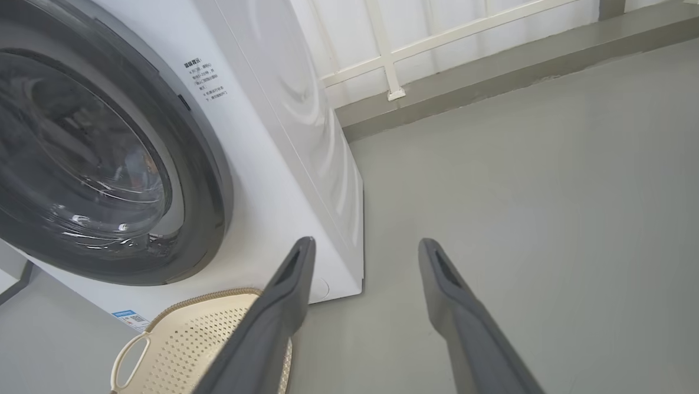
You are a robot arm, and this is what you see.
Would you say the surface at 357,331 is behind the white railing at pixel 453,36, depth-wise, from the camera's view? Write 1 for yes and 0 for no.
0
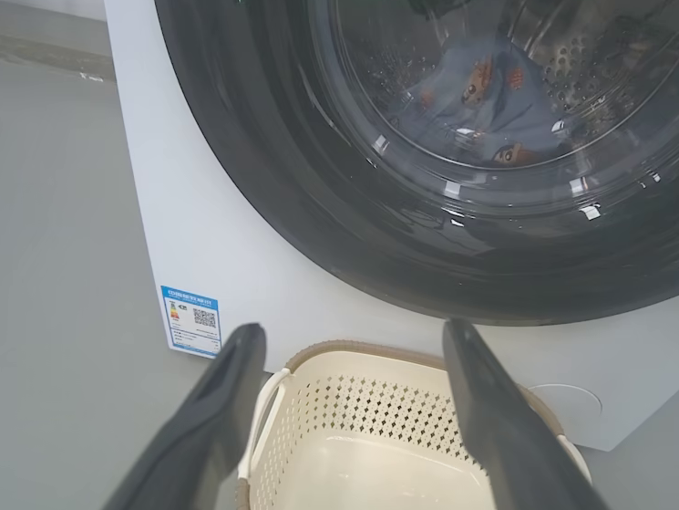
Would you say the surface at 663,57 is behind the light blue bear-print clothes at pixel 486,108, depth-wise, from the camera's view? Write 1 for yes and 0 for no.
0
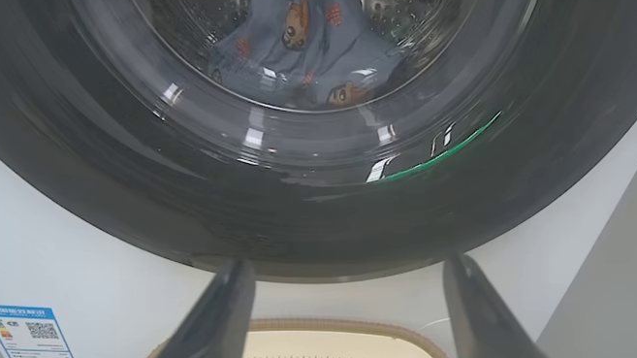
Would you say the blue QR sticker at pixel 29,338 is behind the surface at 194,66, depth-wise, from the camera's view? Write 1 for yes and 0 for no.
1
